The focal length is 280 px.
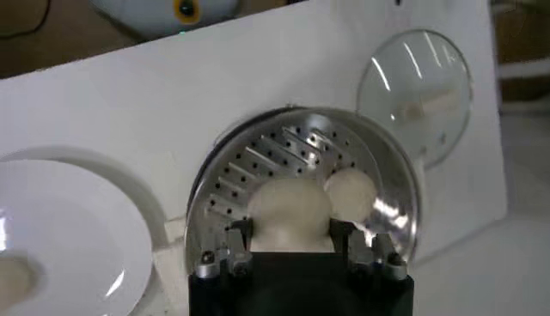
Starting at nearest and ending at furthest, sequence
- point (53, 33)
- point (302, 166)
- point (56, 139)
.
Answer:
point (302, 166) → point (56, 139) → point (53, 33)

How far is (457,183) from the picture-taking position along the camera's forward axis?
25.80 inches

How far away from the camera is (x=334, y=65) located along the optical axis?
52.8 centimetres

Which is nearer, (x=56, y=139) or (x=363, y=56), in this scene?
(x=56, y=139)

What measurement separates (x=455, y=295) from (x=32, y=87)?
820 mm

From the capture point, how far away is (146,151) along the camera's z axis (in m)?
0.465

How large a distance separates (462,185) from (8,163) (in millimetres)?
864

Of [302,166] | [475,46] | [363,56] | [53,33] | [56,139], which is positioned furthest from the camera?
[53,33]

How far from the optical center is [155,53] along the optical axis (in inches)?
17.58

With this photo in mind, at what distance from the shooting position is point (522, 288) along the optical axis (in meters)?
0.534

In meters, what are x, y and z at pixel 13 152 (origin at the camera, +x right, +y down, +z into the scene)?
(-0.395, -0.010, 0.417)

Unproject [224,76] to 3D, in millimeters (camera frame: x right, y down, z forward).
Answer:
(-91, -141, 480)

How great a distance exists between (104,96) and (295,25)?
0.338 meters

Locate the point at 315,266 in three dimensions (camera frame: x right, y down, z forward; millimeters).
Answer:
(21, 59, 156)

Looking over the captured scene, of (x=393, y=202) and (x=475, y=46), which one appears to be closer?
(x=393, y=202)

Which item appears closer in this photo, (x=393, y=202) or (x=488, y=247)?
(x=393, y=202)

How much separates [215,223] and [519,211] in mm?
804

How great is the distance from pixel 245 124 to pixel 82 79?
0.925 ft

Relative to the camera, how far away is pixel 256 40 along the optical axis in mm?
484

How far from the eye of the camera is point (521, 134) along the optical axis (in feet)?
3.803

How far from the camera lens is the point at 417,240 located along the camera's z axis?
368 millimetres

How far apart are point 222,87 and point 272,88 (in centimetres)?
8.9

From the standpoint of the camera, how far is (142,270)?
478 mm
